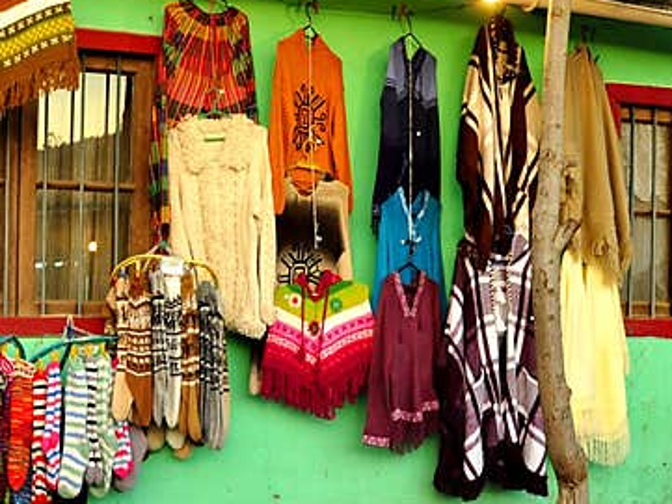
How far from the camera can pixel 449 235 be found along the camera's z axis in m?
7.46

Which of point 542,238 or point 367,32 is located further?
point 367,32

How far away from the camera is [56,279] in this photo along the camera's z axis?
640 centimetres

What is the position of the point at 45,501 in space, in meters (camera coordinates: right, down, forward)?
(-1.27, 1.10, 5.93)

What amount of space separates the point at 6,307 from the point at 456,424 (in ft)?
7.90

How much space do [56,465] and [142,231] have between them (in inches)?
49.3

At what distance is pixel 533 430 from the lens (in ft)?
24.2

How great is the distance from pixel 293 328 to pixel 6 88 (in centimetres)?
181

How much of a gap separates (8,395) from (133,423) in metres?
0.62

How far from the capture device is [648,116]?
338 inches

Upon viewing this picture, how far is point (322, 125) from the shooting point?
6.86 meters

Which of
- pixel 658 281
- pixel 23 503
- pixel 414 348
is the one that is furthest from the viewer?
pixel 658 281

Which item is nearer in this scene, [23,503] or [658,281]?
[23,503]

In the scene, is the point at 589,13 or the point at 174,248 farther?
the point at 589,13

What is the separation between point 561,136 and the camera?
19.7 feet

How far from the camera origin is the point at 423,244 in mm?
7195

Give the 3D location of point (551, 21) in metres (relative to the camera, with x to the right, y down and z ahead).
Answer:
(0.90, -0.97, 6.13)

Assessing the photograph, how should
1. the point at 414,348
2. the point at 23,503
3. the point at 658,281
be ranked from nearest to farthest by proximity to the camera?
the point at 23,503, the point at 414,348, the point at 658,281

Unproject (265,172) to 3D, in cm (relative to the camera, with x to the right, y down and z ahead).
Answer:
(-34, -38, 667)

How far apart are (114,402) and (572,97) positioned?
123 inches

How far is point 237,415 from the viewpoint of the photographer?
6.68m

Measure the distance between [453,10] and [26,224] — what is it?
2.63m

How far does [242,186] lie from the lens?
6622 mm
